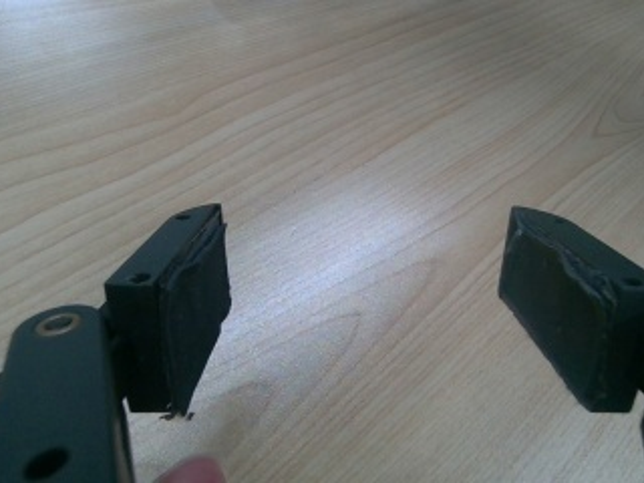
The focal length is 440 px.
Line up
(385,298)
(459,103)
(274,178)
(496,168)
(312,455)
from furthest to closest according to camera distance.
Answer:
(459,103)
(496,168)
(274,178)
(385,298)
(312,455)

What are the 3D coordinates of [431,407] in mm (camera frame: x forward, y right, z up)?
(142, 36, -55)

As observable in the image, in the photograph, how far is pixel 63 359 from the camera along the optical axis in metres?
0.064

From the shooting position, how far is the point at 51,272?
0.490 feet

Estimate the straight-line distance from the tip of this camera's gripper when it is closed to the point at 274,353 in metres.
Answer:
0.061

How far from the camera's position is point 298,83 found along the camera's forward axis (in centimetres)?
22.2

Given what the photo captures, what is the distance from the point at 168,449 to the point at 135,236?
0.075 meters

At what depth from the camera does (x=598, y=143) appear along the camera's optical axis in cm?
23.2

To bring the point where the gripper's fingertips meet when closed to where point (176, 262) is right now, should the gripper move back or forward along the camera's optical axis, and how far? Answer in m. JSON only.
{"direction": "back", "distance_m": 0.027}

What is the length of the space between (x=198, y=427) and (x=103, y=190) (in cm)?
9.7

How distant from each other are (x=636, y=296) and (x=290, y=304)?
107 mm

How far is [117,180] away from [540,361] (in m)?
0.174

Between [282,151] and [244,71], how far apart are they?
57 mm

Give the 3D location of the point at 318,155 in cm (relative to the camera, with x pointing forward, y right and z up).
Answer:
(19.6, -0.1, 3.8)

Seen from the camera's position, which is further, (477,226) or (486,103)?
(486,103)

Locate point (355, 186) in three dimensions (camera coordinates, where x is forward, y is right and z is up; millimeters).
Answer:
(189, 15, 24)

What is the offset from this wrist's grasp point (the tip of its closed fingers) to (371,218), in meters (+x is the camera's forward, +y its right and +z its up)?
(0.074, 0.012, 0.005)

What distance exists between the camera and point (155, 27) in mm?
230

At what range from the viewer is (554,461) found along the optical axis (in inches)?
5.41

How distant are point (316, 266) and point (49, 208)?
3.95 inches

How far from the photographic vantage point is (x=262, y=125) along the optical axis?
201 mm

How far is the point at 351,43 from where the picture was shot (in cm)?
24.8

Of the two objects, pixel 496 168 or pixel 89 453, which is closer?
pixel 89 453

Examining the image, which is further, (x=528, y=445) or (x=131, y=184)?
(x=131, y=184)

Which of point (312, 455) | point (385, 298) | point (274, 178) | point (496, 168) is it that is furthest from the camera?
point (496, 168)

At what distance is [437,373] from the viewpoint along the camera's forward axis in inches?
5.85

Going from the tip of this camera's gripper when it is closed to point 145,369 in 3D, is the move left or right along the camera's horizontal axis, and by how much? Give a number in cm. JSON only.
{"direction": "left", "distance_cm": 3.9}
